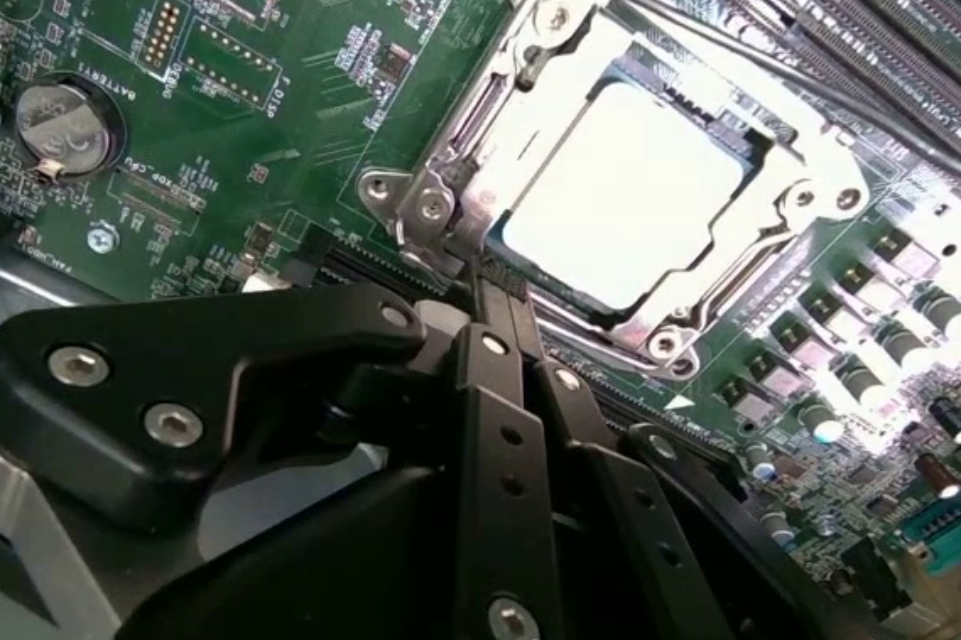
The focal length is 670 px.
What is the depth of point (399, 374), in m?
0.11
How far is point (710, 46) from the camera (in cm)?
13.5
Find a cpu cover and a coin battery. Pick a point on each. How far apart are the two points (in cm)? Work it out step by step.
Cpu cover: at (446, 200), depth ~ 15.0 cm
Coin battery: at (63, 125), depth ~ 14.4 cm
Difference in the image plane ~ 8.5 cm
Depth difference = 15.0 - 14.4 = 0.6 cm
Straight-line distance = sqrt(difference in the image plane**2 + depth difference**2) = sqrt(8.5**2 + 0.6**2) = 8.5 cm
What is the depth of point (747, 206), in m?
0.15
